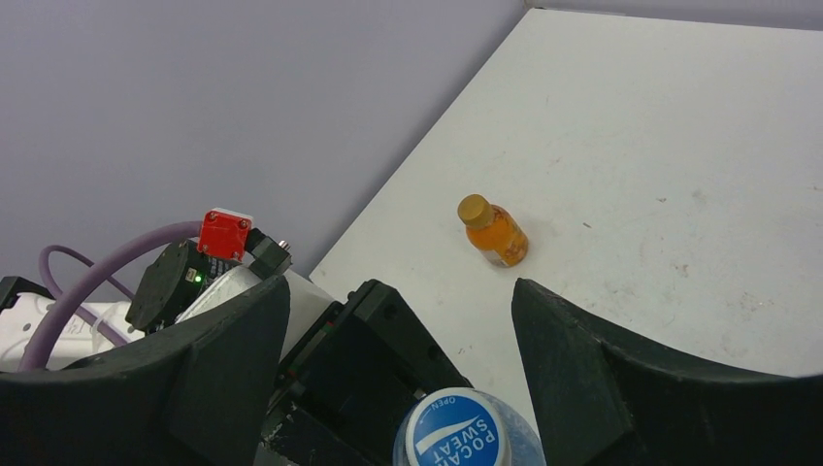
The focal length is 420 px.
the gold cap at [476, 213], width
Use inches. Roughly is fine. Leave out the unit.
2

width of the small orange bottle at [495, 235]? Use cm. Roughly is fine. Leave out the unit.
6

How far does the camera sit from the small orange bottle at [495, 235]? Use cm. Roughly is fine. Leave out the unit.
54

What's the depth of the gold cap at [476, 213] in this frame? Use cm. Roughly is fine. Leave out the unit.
52

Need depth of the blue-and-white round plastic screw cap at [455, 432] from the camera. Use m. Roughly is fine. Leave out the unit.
0.12

